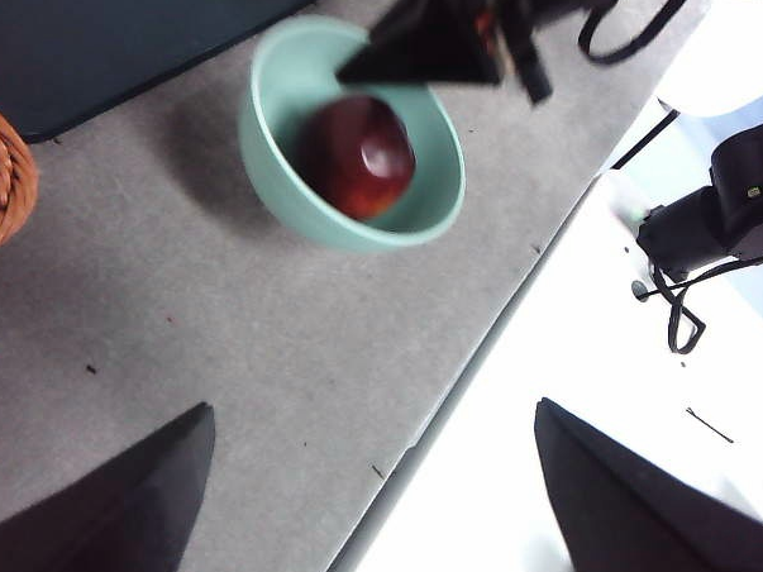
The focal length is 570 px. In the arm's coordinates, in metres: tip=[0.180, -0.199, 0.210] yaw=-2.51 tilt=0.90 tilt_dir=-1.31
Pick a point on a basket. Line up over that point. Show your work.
Basket: at (0, 172)
Spot straight below the gripper: (216, 499)
Gap right in the picture ≈ -0.110 m
Gap up in the picture ≈ 0.110 m
Picture right, in the arm's axes = (cos(yaw), sin(yaw)) = (cos(-2.51), sin(-2.51)) = (-0.807, -0.590)
Picture up, in the arm's axes = (-sin(yaw), cos(yaw)) = (0.590, -0.807)
Move = gap right * picture right + gap up * picture up = -0.110 * (-0.807, -0.590) + 0.110 * (0.590, -0.807) = (0.154, -0.024) m
Goal = tip + move = (0.180, -0.199) + (0.154, -0.024) = (0.334, -0.223) m
Distance to move = sqrt(0.154^2 + (-0.024)^2) = 0.156 m
Lined up already (within 0.02 m)? 0.156 >= 0.02, so no
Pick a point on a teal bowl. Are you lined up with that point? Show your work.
Teal bowl: at (300, 55)
Spot straight below the gripper: (216, 499)
Gap right in the picture ≈ 0.002 m
Gap up in the picture ≈ 0.208 m
Picture right, in the arm's axes = (cos(yaw), sin(yaw)) = (cos(-2.51), sin(-2.51)) = (-0.807, -0.590)
Picture up, in the arm's axes = (-sin(yaw), cos(yaw)) = (0.590, -0.807)
Move = gap right * picture right + gap up * picture up = 0.002 * (-0.807, -0.590) + 0.208 * (0.590, -0.807) = (0.121, -0.169) m
Goal = tip + move = (0.180, -0.199) + (0.121, -0.169) = (0.301, -0.368) m
Distance to move = sqrt(0.121^2 + (-0.169)^2) = 0.208 m
Lined up (within 0.02 m)? 0.208 >= 0.02, so no
